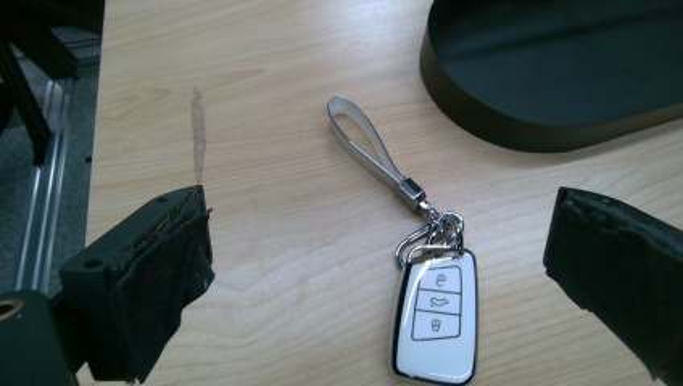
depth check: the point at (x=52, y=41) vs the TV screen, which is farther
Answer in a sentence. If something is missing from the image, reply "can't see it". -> can't see it
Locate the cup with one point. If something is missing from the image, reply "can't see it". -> can't see it
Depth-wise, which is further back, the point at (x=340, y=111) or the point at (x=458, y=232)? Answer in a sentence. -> In this photo, of the point at (x=340, y=111) and the point at (x=458, y=232), the more distant one is the point at (x=340, y=111).
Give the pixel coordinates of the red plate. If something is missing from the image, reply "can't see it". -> can't see it
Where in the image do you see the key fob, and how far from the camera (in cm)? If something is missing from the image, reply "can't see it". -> (x=434, y=319), 16.9 cm
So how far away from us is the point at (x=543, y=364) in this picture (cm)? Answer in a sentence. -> From the lens, the point at (x=543, y=364) is about 17.4 cm away.
